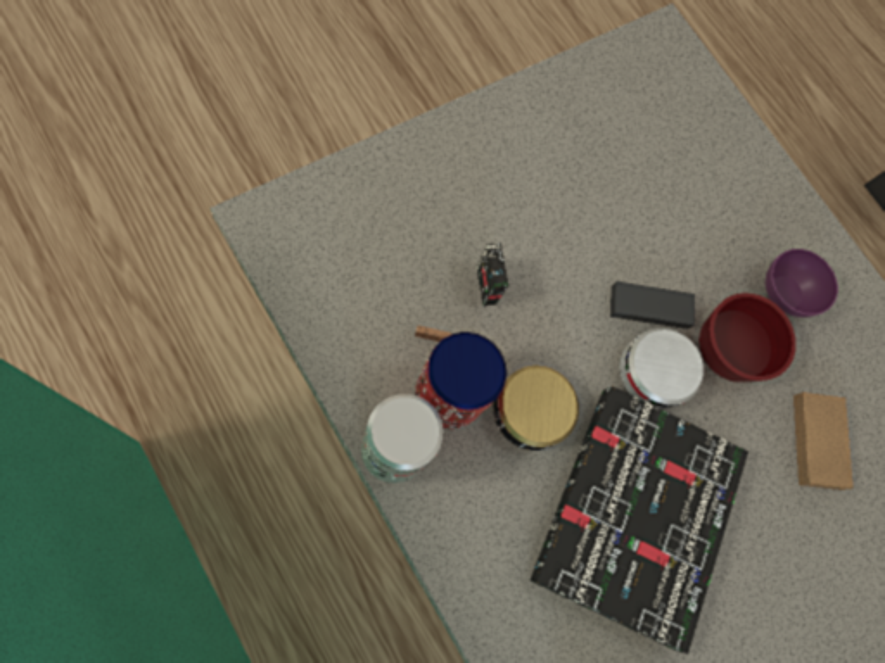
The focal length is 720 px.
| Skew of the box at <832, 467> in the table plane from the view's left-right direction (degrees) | 85 deg |
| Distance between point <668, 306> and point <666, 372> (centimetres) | 8.5cm |
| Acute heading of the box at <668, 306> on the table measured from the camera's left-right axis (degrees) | 6 deg |
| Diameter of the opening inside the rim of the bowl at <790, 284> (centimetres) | 7.8cm |
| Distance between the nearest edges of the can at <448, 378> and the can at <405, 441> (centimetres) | 1.3cm |
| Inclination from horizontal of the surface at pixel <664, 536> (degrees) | 0 deg |
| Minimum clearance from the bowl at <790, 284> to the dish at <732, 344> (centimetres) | 0.8cm |
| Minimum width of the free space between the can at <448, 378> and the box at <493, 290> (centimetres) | 7.0cm |
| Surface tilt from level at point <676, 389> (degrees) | 1 deg |
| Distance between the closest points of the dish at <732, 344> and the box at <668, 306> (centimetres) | 1.1cm |
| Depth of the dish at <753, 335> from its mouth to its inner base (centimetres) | 3.2cm |
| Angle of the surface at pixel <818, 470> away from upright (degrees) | 89 deg |
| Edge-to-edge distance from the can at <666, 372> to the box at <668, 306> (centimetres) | 1.4cm |
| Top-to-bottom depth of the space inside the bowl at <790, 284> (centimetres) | 3.6cm |
